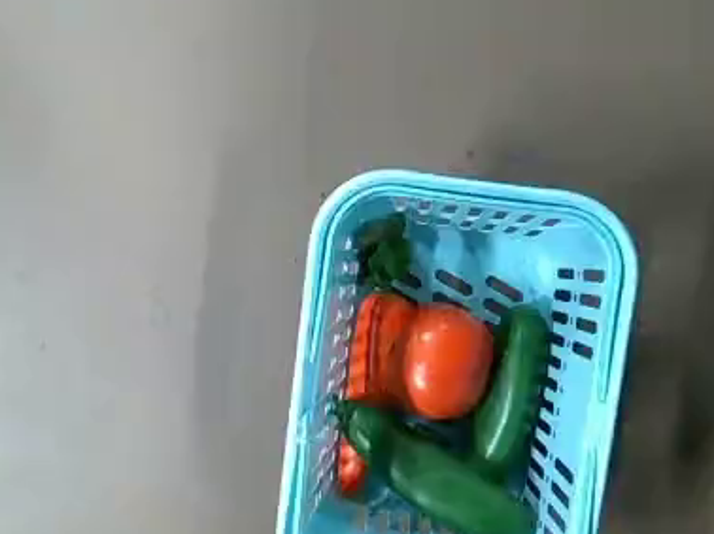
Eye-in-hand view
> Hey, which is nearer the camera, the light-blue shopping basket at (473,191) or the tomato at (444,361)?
light-blue shopping basket
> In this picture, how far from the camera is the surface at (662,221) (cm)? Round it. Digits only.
58
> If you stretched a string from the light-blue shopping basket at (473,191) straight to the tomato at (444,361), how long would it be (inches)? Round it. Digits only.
5
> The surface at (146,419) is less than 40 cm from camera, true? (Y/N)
N
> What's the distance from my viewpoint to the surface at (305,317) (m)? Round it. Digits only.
0.44
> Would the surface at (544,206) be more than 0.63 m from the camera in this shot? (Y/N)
N
